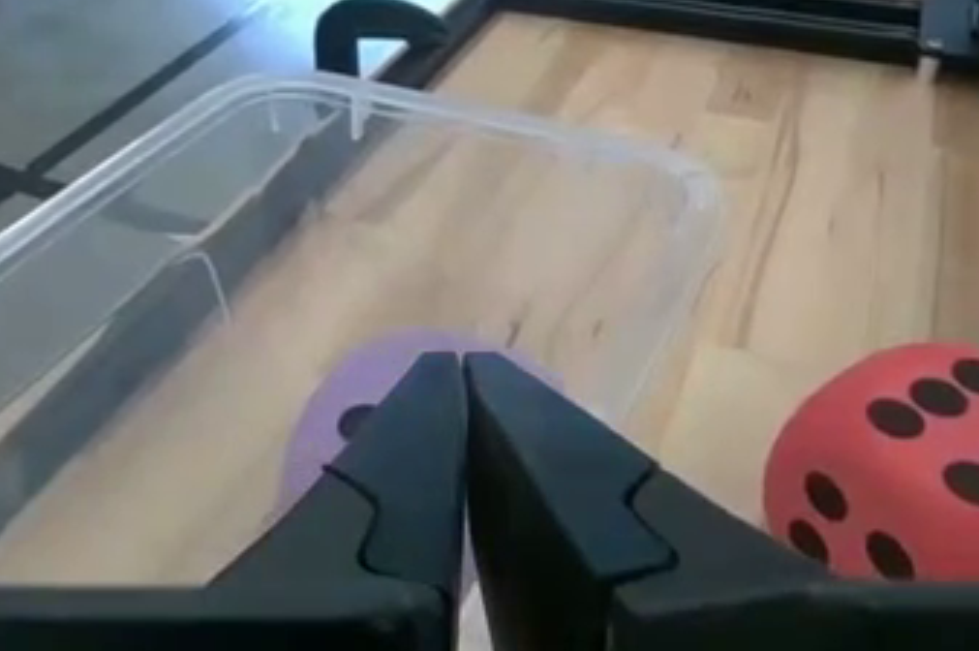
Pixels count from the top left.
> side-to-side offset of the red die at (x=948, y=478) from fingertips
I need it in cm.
right: 15.6
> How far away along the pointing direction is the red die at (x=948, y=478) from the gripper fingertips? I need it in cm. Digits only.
13.7
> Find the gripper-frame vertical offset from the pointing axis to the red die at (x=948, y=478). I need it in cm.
down: 10.7
